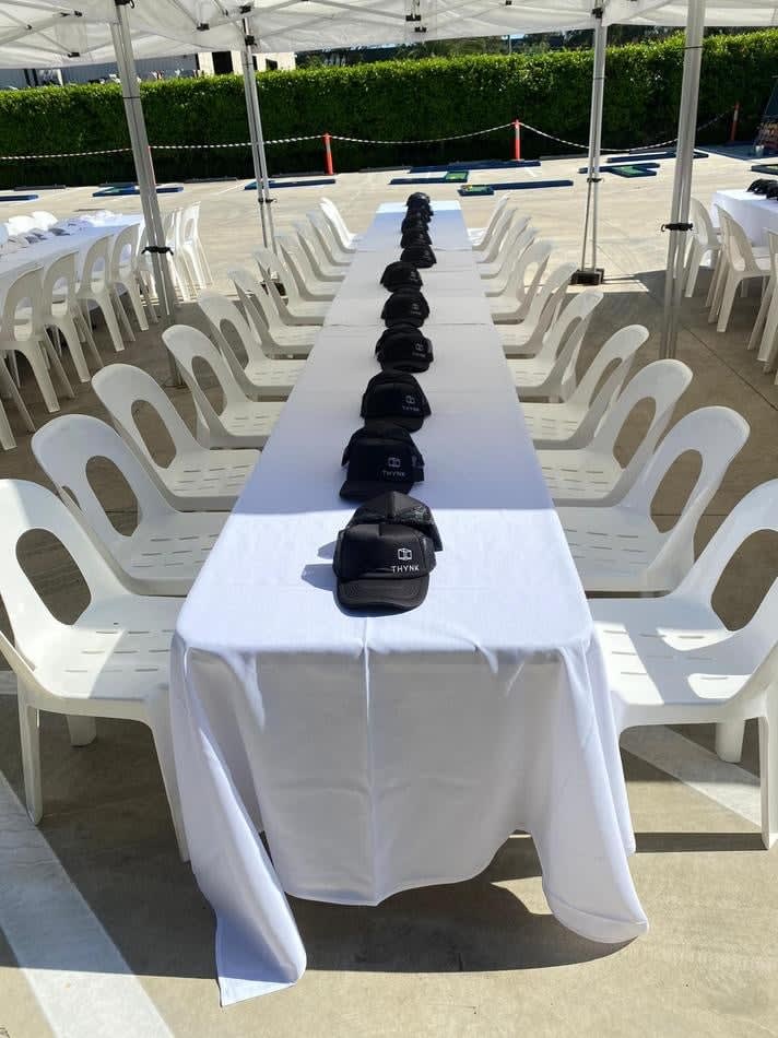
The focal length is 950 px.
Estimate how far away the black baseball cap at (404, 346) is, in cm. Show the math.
Edges: (375, 349), (433, 349)
Real span ~ 21.9 cm
Span in the image = 433 - 375 = 58 px
Depth = focal length * real span / span in the image = 950 * 21.9 / 58 = 358.7 cm
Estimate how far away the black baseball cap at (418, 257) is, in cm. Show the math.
Edges: (399, 257), (436, 257)
Real span ~ 22.1 cm
Span in the image = 436 - 399 = 37 px
Depth = focal length * real span / span in the image = 950 * 22.1 / 37 = 567.4 cm
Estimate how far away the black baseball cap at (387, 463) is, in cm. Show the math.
Edges: (341, 462), (424, 462)
Real span ~ 21.7 cm
Span in the image = 424 - 341 = 83 px
Depth = focal length * real span / span in the image = 950 * 21.7 / 83 = 248.4 cm
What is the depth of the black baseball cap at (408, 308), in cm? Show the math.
Edges: (381, 311), (429, 310)
Real span ~ 21.6 cm
Span in the image = sqrt((429 - 381)**2 + (311 - 310)**2) = 48 px
Depth = focal length * real span / span in the image = 950 * 21.6 / 48 = 427.5 cm
